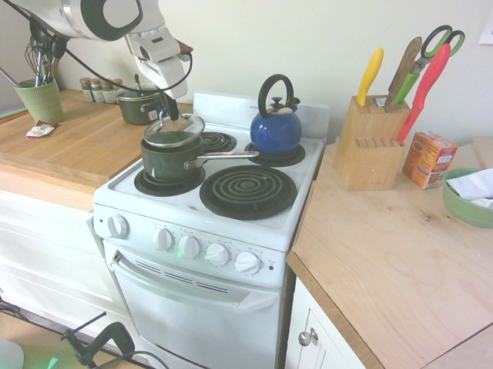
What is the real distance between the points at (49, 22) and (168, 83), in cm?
21.7
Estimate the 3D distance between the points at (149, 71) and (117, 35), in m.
0.158
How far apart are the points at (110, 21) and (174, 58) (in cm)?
12.7
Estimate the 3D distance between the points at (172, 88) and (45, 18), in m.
0.232
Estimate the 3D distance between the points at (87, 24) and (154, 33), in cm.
12.8
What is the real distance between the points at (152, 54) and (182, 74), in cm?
6.3
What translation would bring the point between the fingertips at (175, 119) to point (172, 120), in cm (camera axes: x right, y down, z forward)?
-0.3, 0.4, -1.2
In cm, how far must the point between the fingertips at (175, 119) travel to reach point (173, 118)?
1.4
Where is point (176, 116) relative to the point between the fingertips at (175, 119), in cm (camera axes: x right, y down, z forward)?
0.5, -0.4, -1.4
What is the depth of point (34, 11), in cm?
50.0
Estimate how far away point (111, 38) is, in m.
0.501
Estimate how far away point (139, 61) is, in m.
0.689
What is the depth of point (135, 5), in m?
0.504
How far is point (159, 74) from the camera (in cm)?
60.8
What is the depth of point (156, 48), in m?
0.553
